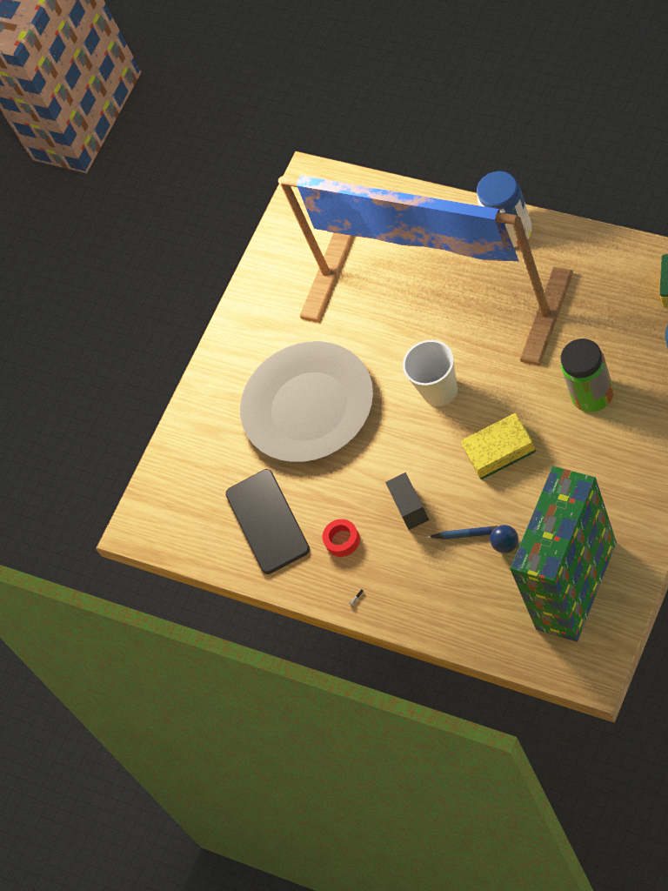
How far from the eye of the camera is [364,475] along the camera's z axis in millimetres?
3209

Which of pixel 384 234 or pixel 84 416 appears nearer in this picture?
pixel 384 234

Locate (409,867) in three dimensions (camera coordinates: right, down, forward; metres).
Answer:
(0.113, 0.632, 3.333)

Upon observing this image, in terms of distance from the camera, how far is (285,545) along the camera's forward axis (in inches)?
125.11

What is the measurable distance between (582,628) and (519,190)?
2.189 ft

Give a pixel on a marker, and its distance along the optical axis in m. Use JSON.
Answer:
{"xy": [464, 532], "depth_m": 3.113}

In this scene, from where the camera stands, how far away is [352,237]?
3.40 metres

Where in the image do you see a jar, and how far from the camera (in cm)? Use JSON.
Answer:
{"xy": [586, 375], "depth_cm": 307.4}

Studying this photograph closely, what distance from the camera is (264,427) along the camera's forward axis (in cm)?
327.7

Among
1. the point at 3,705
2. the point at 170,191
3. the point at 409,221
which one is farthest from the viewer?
the point at 170,191

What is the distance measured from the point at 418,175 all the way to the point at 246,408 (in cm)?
131.3

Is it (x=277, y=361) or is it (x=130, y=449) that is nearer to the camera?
(x=277, y=361)

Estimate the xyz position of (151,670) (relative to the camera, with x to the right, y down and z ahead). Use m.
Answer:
(-0.238, 0.293, 2.906)

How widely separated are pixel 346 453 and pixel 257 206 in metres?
1.40

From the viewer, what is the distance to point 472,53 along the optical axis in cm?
458.2

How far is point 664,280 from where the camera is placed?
10.478 feet

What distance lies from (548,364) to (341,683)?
769mm

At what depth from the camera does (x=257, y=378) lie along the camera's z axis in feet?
10.86

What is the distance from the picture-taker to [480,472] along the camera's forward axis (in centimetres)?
314.1
